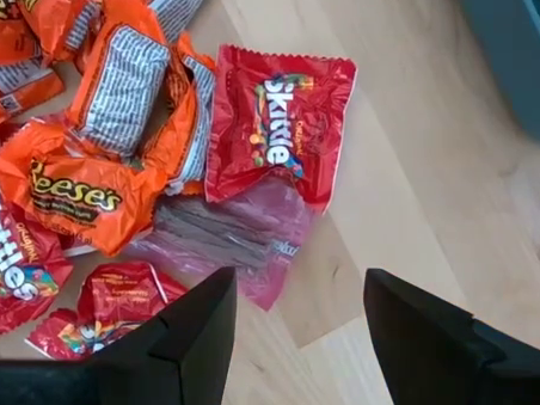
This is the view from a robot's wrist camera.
Is the claw right of the red packet near (127, 292)?
a. Yes b. No
Answer: a
Please state whether the orange packet near (85, 194) is down or up from the red packet near (127, 292) in the image frame.
a. down b. up
Answer: b
which direction does the orange packet near (85, 194) have to move sideways to be centered in the pic?
a. right b. left
Answer: a
